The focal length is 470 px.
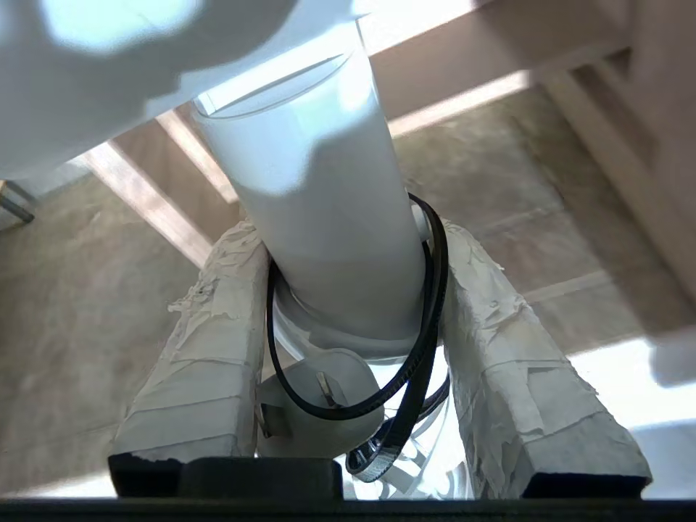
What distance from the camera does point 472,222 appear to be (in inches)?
18.69

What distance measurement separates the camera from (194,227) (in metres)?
0.381

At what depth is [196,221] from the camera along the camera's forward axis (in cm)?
38.3

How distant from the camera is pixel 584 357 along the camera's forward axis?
0.379 meters

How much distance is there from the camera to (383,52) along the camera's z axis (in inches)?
17.32
